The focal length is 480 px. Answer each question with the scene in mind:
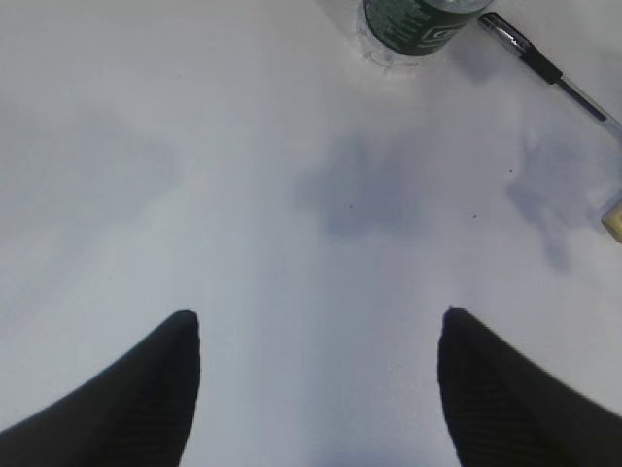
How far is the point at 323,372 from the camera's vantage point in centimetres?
29.4

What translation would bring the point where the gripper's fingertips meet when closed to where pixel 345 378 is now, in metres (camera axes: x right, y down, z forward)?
(0.019, 0.068, 0.176)

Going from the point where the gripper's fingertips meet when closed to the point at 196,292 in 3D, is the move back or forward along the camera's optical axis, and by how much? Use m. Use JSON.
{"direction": "forward", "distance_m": 0.164}

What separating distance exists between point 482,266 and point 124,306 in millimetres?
225

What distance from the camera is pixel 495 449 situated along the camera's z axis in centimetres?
8.9

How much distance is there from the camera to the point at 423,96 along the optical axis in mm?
318

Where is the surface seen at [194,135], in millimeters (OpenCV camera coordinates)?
(-71, -50, 291)

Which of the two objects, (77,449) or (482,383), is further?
(482,383)

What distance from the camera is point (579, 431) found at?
70 millimetres

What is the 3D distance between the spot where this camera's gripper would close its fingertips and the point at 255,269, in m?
0.175

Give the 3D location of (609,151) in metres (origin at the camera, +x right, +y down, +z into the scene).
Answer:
(0.209, -0.047, 0.338)

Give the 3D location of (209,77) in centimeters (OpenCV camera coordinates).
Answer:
(-6.2, -8.6, 29.5)

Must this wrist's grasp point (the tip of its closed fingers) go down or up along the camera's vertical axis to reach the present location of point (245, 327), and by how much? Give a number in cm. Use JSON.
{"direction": "down", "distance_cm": 3.4}

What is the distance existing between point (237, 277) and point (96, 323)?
0.083m

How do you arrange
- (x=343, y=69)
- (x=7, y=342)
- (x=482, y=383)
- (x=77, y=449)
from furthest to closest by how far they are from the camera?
(x=343, y=69) → (x=7, y=342) → (x=482, y=383) → (x=77, y=449)

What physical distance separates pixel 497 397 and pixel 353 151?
0.759ft

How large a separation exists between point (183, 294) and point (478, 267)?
189 mm

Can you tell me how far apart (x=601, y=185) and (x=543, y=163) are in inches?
1.78

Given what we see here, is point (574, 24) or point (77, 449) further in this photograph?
point (574, 24)

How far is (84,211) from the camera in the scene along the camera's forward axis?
0.278m

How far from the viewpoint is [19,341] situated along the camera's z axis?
26.8cm

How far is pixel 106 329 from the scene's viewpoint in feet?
0.904

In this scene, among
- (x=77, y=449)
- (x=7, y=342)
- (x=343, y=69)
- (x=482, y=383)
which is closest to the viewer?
(x=77, y=449)

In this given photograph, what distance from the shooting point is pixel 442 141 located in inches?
12.51

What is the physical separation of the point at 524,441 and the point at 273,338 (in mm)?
223

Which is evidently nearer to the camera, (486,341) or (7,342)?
(486,341)

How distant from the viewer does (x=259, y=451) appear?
28.5 centimetres
